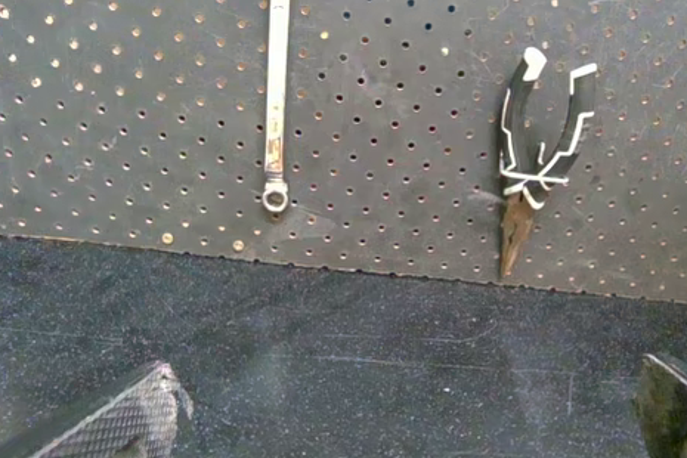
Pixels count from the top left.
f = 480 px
To aim straight at the wrench at pixel <277, 77>, how far up or down in the tool frame should the gripper travel? I need it in millimeters. No need to be exact. Digits only. Positive means up.
12
How far must the arm move sideways so the gripper is aligned with the wrench at pixel <277, 77>? I need it in millimeters. No need to be exact. Digits only. Count left as positive.
93
What advance is still needed to bring the fingertips level with the wrench at pixel <277, 77>? I need it in millimeters. No need to be exact. Digits only.
244
